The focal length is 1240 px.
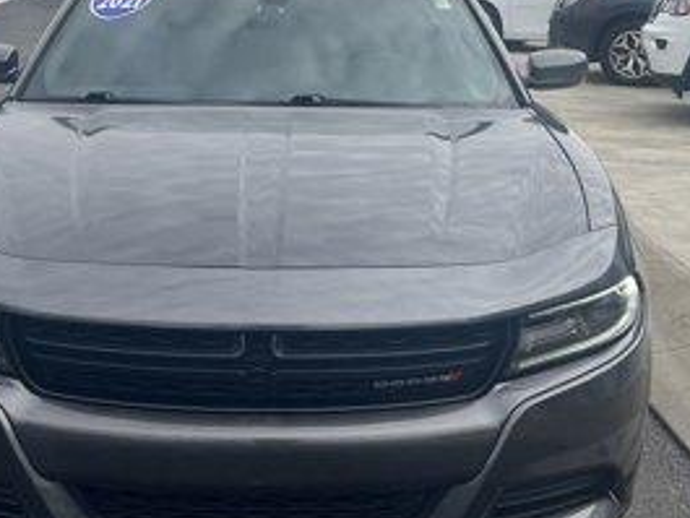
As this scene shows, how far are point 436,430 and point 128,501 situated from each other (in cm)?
66

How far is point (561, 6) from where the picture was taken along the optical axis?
14307mm

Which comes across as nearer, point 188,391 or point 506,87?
point 188,391

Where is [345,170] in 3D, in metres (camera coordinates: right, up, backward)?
(0.00, 0.23, -3.14)

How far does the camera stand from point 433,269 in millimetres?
2696

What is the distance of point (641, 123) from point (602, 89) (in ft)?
9.41

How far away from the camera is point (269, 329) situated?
2.52 meters

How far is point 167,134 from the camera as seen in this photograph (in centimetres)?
343

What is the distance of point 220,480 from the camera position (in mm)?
2510

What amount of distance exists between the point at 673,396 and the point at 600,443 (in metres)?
1.74

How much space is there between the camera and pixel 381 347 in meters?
2.58

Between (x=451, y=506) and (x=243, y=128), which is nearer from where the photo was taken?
(x=451, y=506)

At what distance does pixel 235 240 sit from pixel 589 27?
1187 cm

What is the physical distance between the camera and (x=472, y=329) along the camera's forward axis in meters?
2.62

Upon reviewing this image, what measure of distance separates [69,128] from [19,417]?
1189 millimetres

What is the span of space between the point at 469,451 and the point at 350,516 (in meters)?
0.29

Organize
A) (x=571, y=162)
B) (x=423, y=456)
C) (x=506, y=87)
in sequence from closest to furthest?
1. (x=423, y=456)
2. (x=571, y=162)
3. (x=506, y=87)

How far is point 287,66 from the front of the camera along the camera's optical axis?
13.2 ft

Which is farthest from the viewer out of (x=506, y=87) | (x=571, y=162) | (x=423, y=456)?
(x=506, y=87)

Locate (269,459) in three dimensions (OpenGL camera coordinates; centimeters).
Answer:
(-15, -40, -250)

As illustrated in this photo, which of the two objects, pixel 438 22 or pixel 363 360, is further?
pixel 438 22

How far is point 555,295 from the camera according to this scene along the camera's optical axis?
275 centimetres

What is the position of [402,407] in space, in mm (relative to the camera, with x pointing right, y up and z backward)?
(119, -310, -2616)
